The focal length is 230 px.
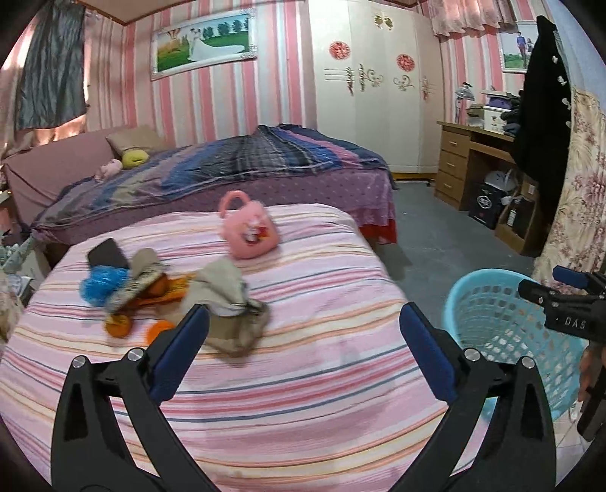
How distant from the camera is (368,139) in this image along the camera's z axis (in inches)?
84.68

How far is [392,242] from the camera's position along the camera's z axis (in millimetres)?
1025

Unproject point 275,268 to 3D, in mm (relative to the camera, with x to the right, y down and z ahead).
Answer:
(-37, 37, 317)

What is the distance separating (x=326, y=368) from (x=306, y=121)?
2808 mm

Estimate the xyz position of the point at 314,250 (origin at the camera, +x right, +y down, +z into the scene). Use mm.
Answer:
(17, 14, 343)

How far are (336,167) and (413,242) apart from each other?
28.38 inches

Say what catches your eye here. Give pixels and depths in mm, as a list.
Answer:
- bed (303, 377): 179 mm
- mug (247, 231): 316 mm

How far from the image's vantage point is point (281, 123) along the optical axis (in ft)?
8.248

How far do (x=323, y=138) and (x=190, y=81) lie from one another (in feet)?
6.316

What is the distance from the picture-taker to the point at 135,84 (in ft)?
6.044

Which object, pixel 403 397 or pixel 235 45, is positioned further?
pixel 235 45

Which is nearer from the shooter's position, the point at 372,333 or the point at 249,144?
the point at 372,333

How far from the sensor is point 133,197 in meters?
0.809

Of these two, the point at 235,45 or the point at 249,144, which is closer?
the point at 249,144

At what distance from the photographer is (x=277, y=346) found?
0.212 m

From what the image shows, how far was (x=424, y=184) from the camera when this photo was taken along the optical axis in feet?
7.557

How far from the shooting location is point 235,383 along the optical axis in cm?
17.4

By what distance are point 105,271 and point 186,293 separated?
0.506 ft
